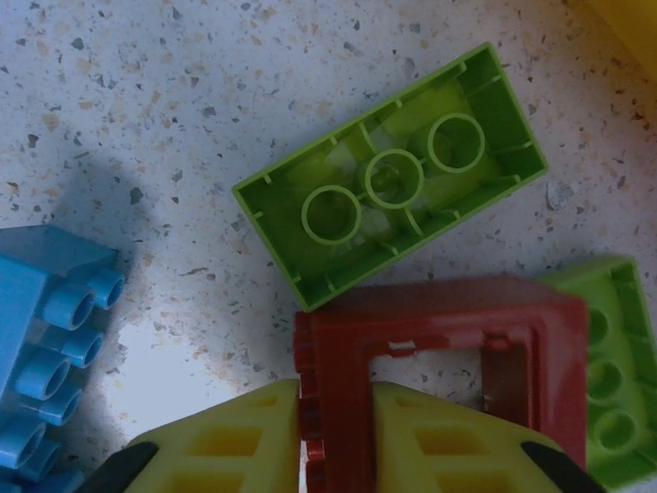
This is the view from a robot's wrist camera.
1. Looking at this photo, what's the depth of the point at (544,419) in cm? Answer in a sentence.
The z-distance from the camera to the point at (544,419) is 8.5 centimetres.
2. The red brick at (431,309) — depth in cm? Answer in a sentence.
The z-distance from the camera to the red brick at (431,309) is 8.4 centimetres.
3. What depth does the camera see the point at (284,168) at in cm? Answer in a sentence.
Looking through the camera, the point at (284,168) is about 9.4 centimetres away.
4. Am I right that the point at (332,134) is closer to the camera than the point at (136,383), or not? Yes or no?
yes
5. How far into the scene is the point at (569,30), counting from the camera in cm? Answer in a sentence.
The camera sees the point at (569,30) at a depth of 11.0 centimetres.
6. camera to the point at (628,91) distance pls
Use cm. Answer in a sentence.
The point at (628,91) lies at roughly 11.3 centimetres from the camera.
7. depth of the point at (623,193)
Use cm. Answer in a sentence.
From the viewpoint of this photo, the point at (623,193) is 11.7 centimetres away.
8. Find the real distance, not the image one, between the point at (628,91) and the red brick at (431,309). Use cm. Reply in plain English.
Straight-line distance, the point at (628,91) to the red brick at (431,309): 9.1 centimetres.
